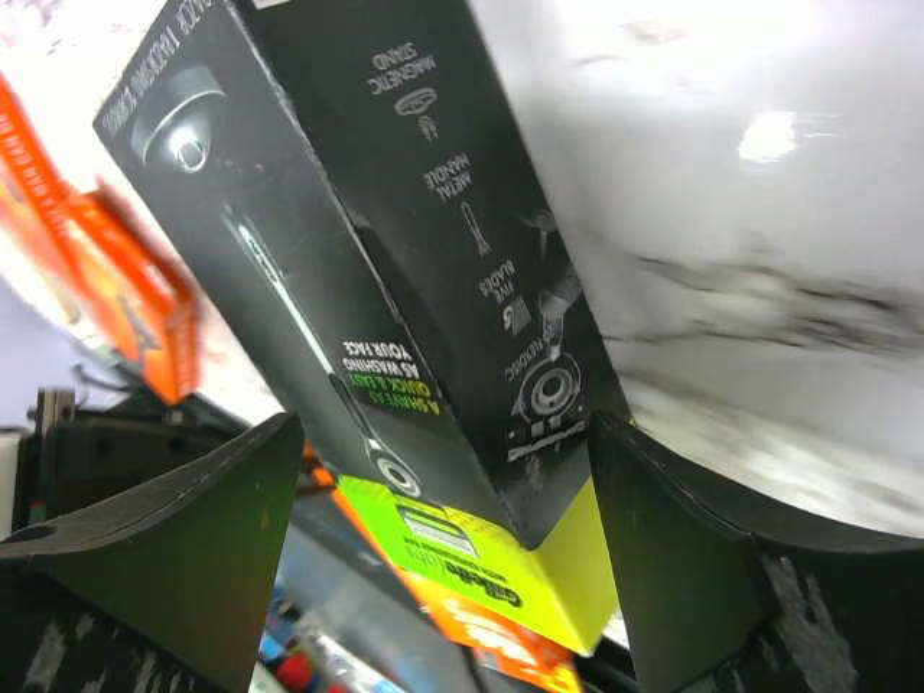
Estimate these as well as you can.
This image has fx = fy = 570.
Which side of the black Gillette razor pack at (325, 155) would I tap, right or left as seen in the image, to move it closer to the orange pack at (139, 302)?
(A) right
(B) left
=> A
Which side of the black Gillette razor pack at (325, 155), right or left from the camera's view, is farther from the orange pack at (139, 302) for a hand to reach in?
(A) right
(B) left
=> A
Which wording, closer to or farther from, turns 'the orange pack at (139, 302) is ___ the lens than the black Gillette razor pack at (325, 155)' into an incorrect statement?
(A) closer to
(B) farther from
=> A
